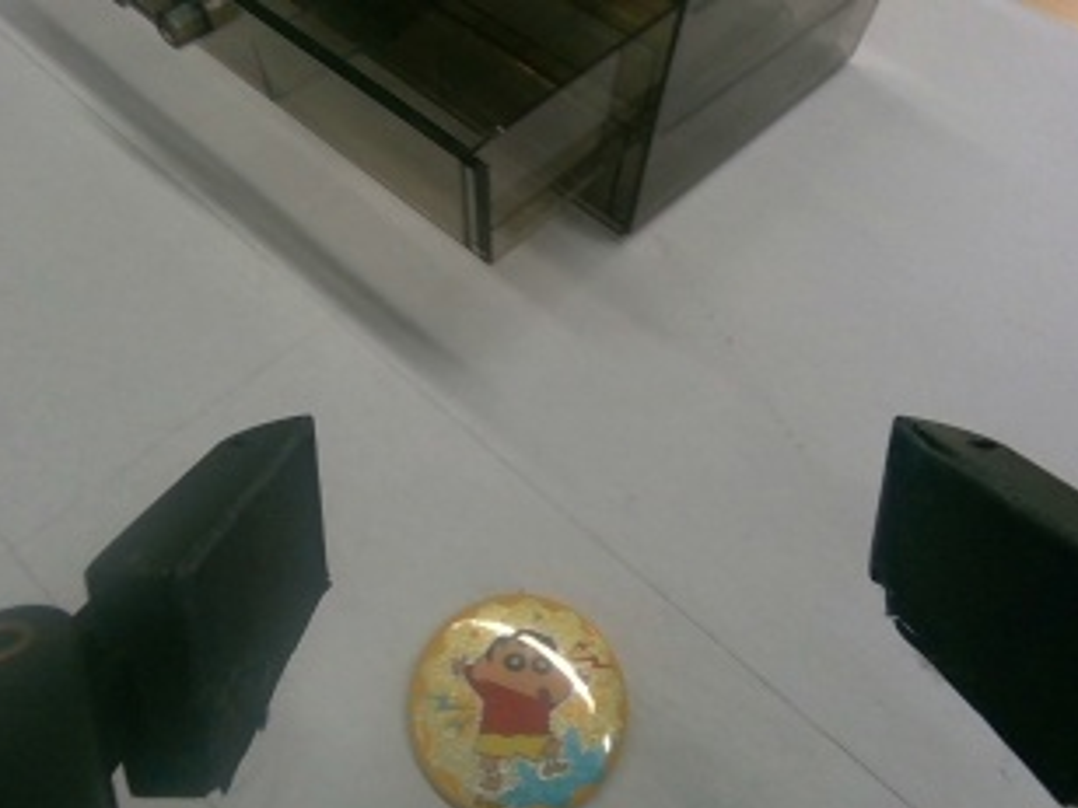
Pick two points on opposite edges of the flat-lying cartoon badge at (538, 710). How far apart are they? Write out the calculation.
True size ≈ 4.2 cm
Edges: (411, 710), (624, 710)
Apparent size = 624 - 411 = 213 px
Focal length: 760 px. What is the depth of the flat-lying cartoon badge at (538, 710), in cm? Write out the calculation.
Depth = focal length × true size / apparent size = 760 × 4.2 / 213 = 15.0 cm
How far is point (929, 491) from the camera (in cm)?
8.7
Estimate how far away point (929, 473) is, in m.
0.09
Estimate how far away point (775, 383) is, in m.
0.20
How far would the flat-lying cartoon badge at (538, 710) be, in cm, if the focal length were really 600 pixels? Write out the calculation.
Depth = focal length × true size / apparent size = 600 × 4.2 / 213 = 11.8 cm
